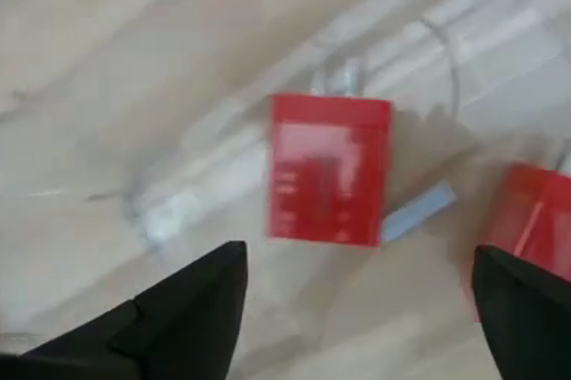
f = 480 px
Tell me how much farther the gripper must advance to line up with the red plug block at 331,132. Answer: 3 inches
